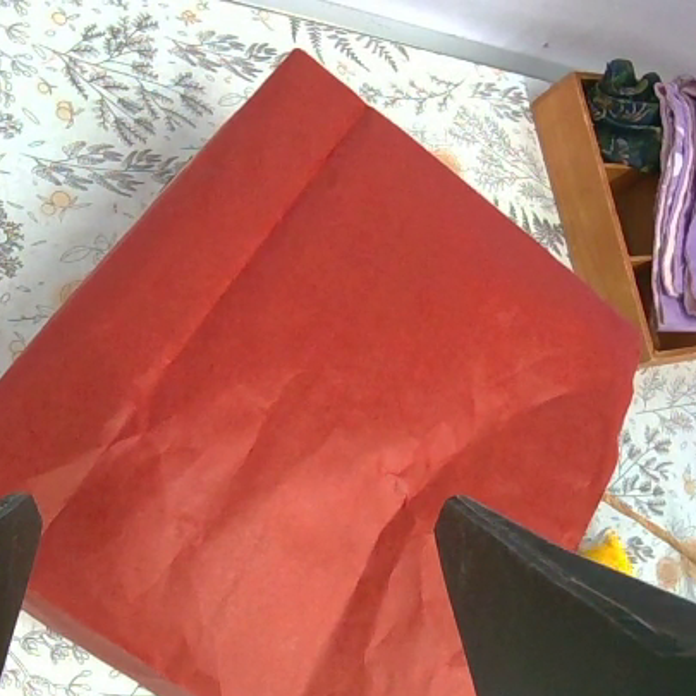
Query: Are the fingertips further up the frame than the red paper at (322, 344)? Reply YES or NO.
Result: NO
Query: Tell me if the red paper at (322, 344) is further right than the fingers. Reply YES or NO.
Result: YES
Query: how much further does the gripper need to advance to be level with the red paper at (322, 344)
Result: 14.7 cm
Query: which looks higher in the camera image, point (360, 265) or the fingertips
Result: point (360, 265)
